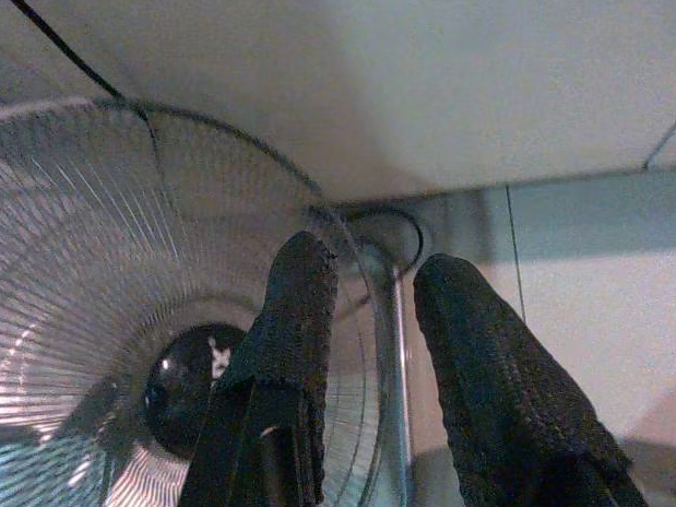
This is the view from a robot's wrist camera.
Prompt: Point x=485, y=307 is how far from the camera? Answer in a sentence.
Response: That's 76 mm.

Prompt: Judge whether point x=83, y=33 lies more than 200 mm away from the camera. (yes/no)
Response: yes

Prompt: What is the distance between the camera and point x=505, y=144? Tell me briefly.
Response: 481 mm from the camera.

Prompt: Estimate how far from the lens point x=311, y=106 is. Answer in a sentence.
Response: Point x=311, y=106 sits about 405 mm away.

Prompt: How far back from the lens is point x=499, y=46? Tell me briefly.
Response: Approximately 331 mm.

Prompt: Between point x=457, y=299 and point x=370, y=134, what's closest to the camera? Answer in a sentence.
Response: It's point x=457, y=299.

